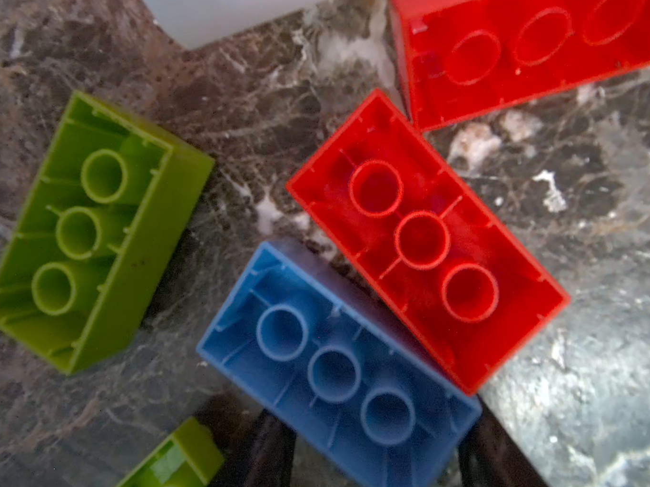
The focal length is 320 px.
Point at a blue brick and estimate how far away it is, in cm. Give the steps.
Pixel: (303, 341)
Edges: (236, 285), (448, 458)
Size in pixels = sqrt((448 - 236)**2 + (458 - 285)**2) = 274 px
Actual size ~ 6.2 cm
Distance from the camera = focal length * actual size / size in pixels = 320 * 6.2 / 274 = 7.2 cm
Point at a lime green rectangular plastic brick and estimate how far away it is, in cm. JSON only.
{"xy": [113, 197], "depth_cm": 8.5}
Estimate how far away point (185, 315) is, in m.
0.106
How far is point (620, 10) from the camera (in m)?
0.072
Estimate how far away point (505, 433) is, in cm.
7.3
